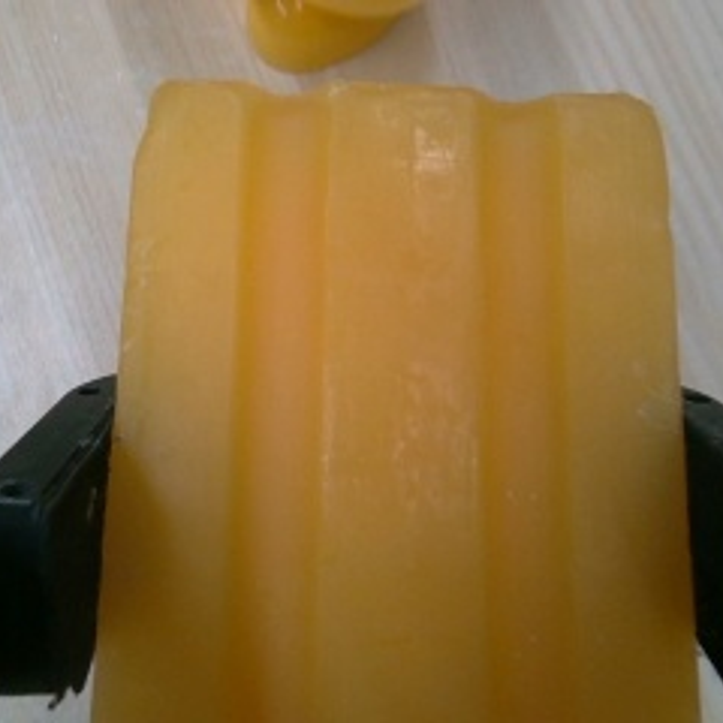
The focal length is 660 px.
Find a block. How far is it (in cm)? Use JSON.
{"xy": [402, 408], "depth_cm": 7.5}
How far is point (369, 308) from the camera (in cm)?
7.7
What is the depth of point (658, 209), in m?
0.081
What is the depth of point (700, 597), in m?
0.076
